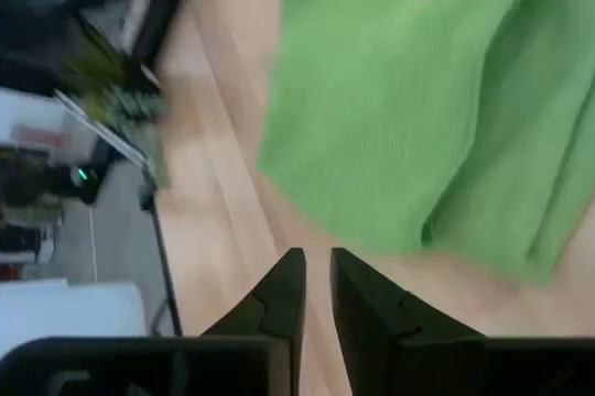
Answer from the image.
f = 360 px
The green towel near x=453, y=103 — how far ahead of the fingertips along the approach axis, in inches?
3.5

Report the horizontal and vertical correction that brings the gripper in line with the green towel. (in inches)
2.9 right; 1.5 up

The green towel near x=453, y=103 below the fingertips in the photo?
no

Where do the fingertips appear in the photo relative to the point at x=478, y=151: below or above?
below

